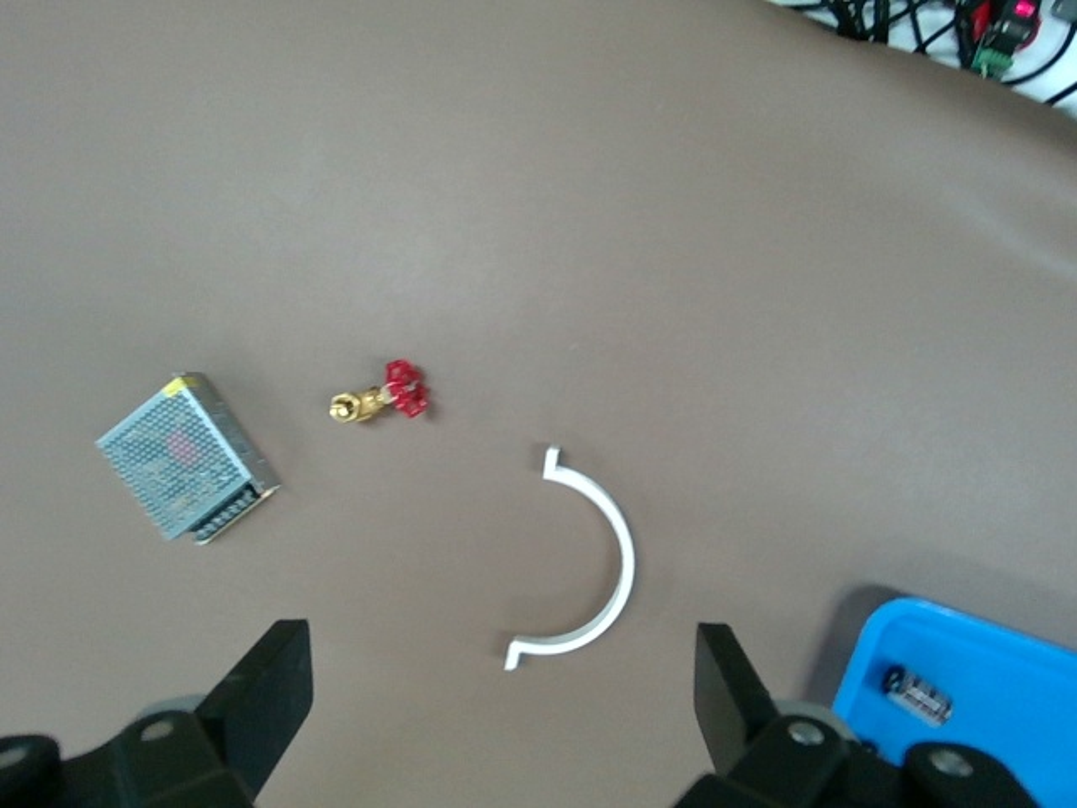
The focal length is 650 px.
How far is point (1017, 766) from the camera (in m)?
0.558
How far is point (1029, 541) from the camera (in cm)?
54.9
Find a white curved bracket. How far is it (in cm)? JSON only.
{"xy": [541, 647], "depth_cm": 56.6}
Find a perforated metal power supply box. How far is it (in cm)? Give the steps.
Position in the image: (180, 453)
Edge pixels: (145, 402), (232, 522)
Size in pixels = √((232 − 145)² + (522 − 402)²) = 148 px
True size ≈ 12.9 cm
Depth = focal length × true size ÷ size in pixels = 650 × 12.9 ÷ 148 = 56.7 cm
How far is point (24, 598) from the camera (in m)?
0.628
